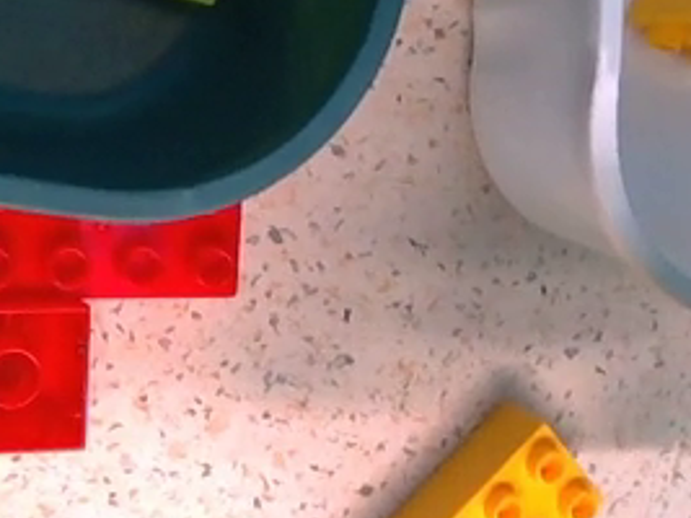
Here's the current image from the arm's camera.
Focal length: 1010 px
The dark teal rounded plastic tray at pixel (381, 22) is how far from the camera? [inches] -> Approx. 7.1 in
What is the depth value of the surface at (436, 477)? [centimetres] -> Approx. 27.8 cm
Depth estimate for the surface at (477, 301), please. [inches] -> Approx. 11.0 in
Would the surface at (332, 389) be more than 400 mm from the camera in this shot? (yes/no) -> No
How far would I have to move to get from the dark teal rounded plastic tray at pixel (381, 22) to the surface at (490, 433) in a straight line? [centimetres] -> Approx. 13.8 cm
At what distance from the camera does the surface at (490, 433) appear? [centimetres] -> Approx. 28.0 cm
